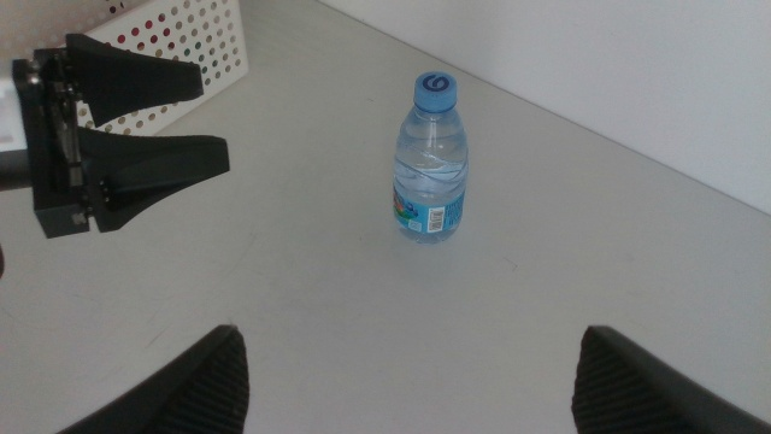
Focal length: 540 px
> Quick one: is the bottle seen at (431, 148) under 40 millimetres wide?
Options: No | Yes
No
